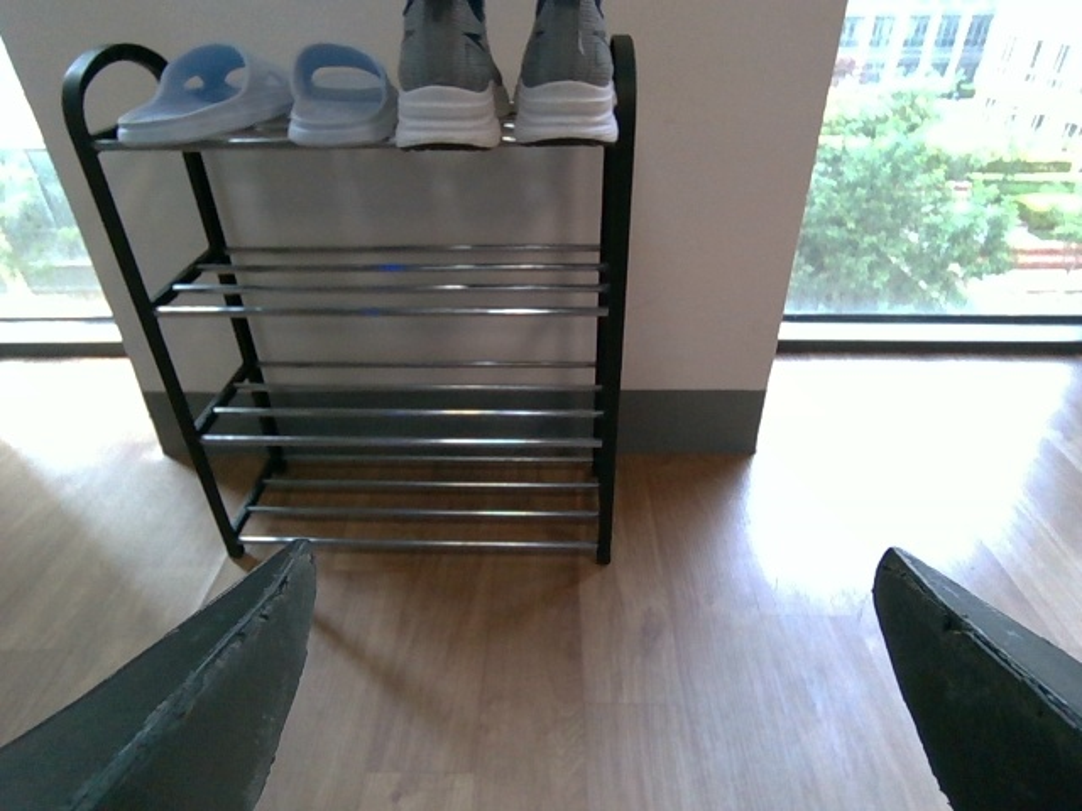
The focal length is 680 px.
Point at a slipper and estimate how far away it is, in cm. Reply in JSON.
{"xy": [196, 105], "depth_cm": 58.8}
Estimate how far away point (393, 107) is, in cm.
55.2
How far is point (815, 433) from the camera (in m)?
1.03
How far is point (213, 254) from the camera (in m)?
0.81
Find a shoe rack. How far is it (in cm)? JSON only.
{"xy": [374, 490], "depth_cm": 92.2}
